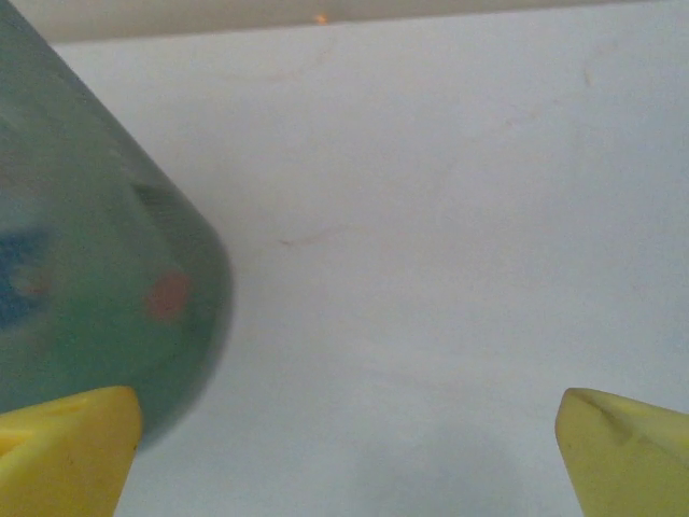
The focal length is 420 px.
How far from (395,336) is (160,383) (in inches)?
5.78

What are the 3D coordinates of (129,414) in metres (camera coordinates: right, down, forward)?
(-0.046, 0.034, 0.091)

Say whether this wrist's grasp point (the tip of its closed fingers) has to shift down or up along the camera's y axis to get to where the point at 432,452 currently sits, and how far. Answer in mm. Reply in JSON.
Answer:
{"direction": "down", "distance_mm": 75}

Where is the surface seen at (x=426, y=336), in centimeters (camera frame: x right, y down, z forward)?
(5.2, 4.8, 26.3)

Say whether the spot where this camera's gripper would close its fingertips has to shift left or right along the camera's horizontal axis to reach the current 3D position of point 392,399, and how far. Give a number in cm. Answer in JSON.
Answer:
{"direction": "right", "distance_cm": 2.8}

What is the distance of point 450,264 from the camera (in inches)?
10.97

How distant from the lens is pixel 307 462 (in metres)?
0.25

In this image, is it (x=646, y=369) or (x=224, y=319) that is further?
(x=224, y=319)

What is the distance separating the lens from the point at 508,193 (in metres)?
0.29

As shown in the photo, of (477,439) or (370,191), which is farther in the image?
(370,191)

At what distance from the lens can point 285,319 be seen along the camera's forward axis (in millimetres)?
290

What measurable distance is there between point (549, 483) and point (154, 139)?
402 millimetres

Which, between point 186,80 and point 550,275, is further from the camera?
point 186,80

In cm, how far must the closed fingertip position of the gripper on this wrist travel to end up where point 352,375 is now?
17.4

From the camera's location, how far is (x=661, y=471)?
0.07 metres

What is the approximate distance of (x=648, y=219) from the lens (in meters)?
0.26

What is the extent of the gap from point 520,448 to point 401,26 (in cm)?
34.8

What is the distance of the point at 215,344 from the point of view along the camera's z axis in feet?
0.95

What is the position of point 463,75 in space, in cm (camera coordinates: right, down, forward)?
(9.7, -14.7, 33.9)

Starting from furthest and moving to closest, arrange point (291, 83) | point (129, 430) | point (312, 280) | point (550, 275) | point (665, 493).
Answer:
point (291, 83) > point (312, 280) > point (550, 275) > point (129, 430) > point (665, 493)

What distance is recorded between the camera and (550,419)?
0.23 meters

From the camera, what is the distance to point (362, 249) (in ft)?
0.98

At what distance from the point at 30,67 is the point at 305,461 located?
234mm

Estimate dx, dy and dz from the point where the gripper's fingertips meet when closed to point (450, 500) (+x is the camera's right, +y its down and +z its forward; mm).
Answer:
(56, 96, 131)

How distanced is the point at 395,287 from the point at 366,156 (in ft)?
0.36

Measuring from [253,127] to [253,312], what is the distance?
16.9 centimetres

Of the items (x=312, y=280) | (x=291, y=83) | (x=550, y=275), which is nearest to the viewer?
(x=550, y=275)
